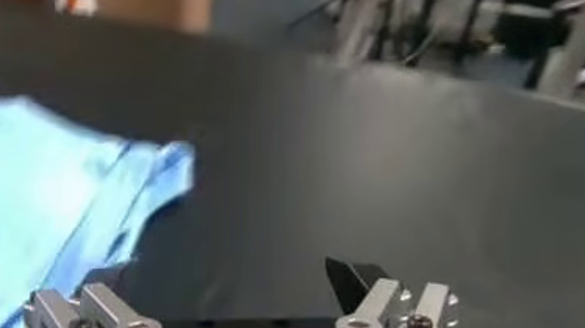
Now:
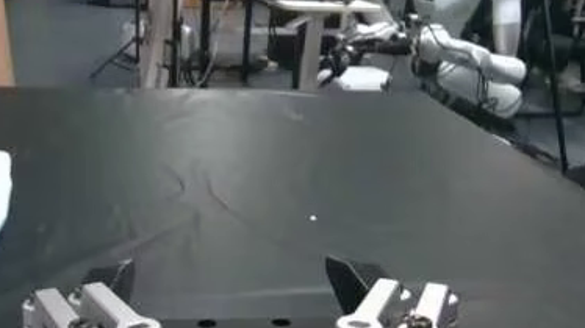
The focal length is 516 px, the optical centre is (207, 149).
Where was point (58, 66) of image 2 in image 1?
[254, 13]
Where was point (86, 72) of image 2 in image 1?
[281, 24]
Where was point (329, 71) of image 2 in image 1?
out of view
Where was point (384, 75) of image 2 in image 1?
out of view
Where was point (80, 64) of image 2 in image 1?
[276, 15]
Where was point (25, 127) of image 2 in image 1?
[219, 95]
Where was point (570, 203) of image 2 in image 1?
out of view
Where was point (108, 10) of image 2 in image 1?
out of view
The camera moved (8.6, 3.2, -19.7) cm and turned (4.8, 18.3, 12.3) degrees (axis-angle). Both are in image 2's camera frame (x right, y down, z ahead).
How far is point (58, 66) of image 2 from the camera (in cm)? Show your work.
Match in image 1: (254, 13)
Lens distortion: small
Without the rotation = (254, 13) rotated by (-4.8, -18.3, -12.3) degrees = (63, 66)
Parallax in x = 63 - 58 = 5 px, too small to triangulate
Depth by eye ≈ 375.7 cm
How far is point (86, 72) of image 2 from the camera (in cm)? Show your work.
Match in image 1: (281, 24)
Lens distortion: small
Without the rotation = (281, 24) rotated by (-4.8, -18.3, -12.3) degrees = (92, 73)
Parallax in x = 92 - 86 = 6 px, too small to triangulate
Depth by eye ≈ 366.9 cm
